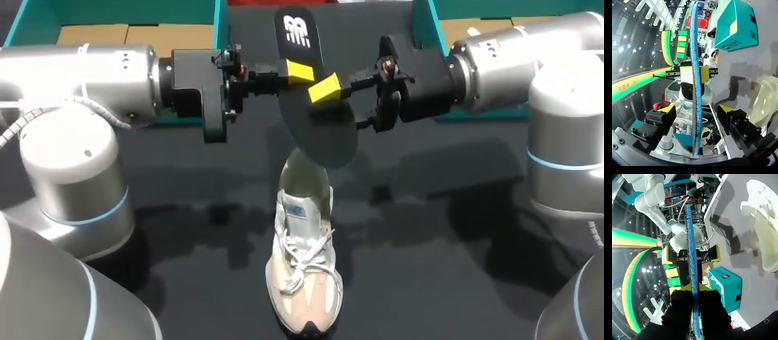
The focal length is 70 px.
nearer item, the insole located at (692, 243) vs the spot at pixel (706, 271): the insole located at (692, 243)
closer: the spot at pixel (733, 207) or the spot at pixel (658, 272): the spot at pixel (733, 207)
estimated depth of the spot at pixel (738, 208): 25.5 centimetres
est. distance the insole located at (692, 243) to the spot at pixel (754, 238): 30.3 centimetres
